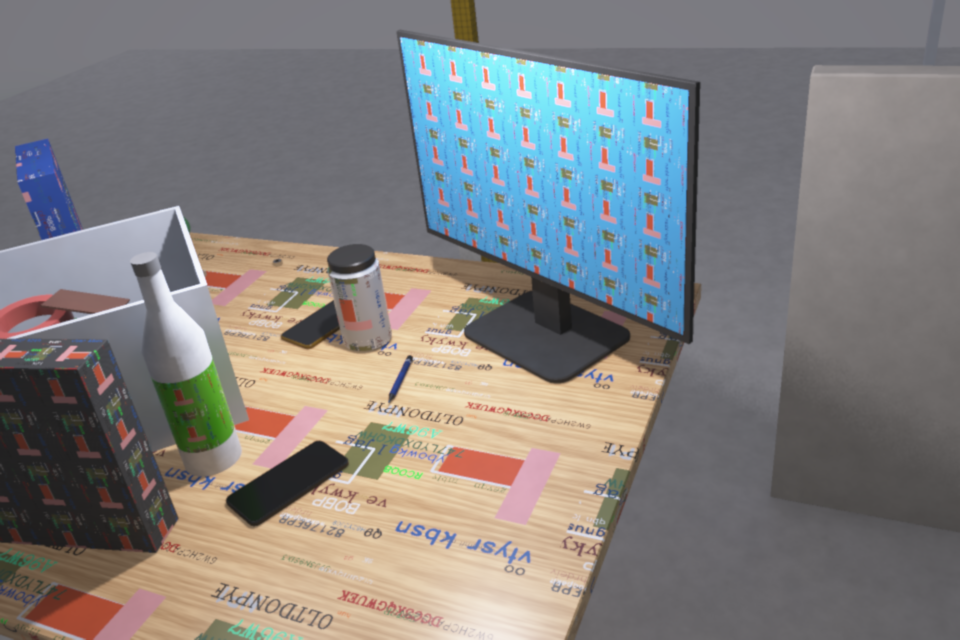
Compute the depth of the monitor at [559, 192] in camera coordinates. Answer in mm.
1140

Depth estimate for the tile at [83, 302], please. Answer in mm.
1182

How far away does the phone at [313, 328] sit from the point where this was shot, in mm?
1387

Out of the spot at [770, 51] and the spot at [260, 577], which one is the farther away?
spot at [770, 51]

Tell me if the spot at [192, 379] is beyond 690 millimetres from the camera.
Yes

